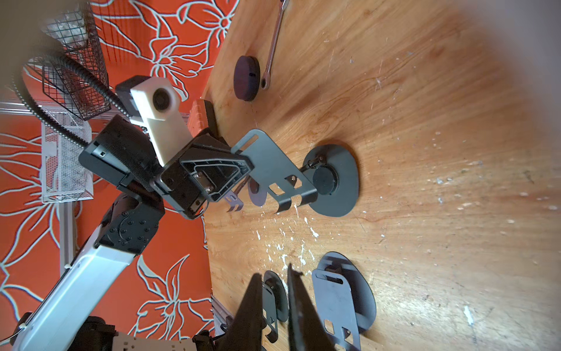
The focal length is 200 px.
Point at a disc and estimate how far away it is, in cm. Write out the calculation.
Pixel: (334, 178)
Opposite edges: (325, 145), (339, 216)
Apparent size = √((339 - 325)² + (216 - 145)²) = 72 px
True size ≈ 8.6 cm
Distance from the camera = focal length × true size / apparent size = 200 × 8.6 / 72 = 23.9 cm
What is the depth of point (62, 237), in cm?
62.2
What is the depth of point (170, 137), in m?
0.227
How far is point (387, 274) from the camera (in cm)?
19.9
